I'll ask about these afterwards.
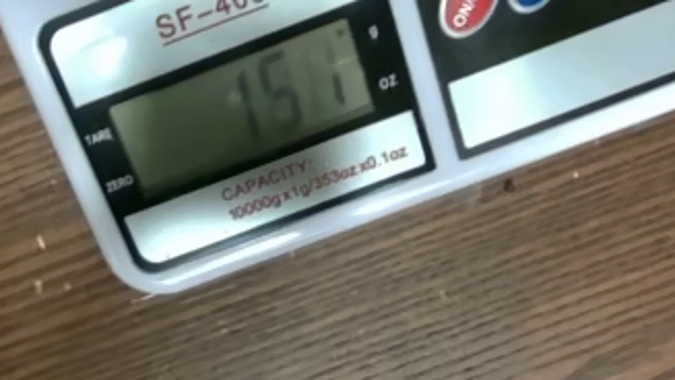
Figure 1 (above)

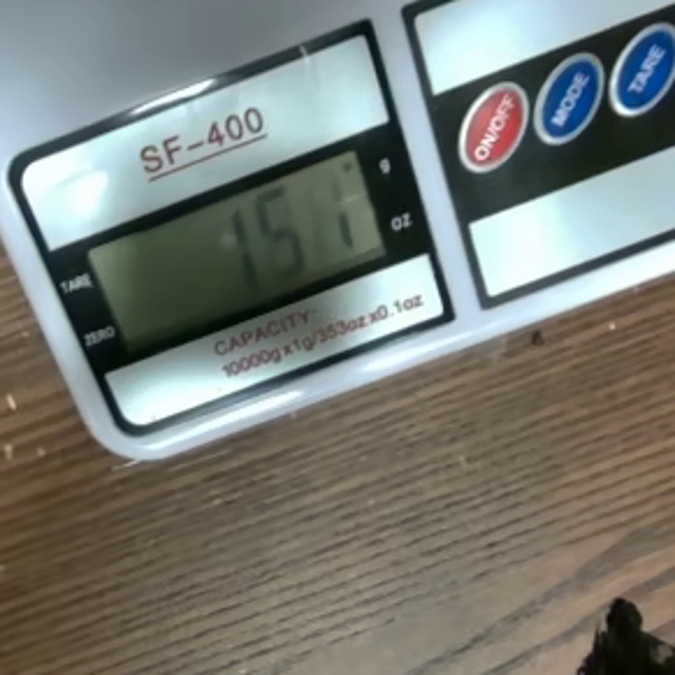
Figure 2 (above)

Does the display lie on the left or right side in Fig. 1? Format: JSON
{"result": "left"}
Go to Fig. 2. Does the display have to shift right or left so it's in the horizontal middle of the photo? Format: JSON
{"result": "right"}
